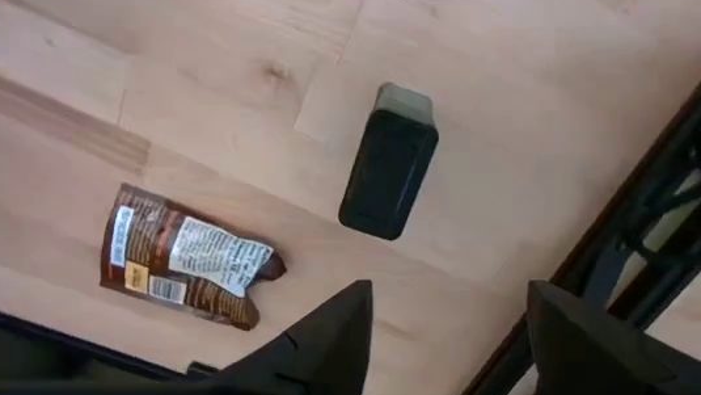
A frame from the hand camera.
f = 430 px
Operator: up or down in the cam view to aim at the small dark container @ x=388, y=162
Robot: up
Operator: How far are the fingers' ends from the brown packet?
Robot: 23.8 cm
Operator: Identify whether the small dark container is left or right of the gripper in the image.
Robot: left
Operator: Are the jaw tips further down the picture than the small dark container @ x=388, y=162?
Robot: yes
